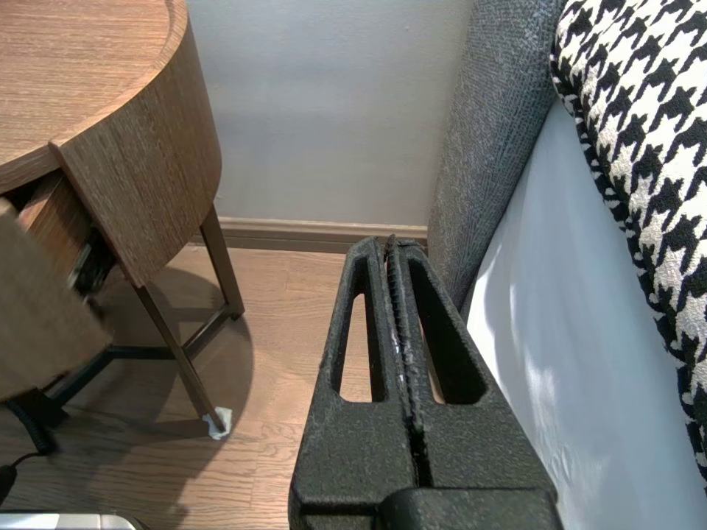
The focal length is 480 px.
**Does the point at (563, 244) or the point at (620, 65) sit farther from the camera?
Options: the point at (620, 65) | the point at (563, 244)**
the point at (563, 244)

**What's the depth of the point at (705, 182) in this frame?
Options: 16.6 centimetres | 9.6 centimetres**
16.6 centimetres

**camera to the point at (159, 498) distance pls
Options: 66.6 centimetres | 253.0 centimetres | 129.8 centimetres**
66.6 centimetres

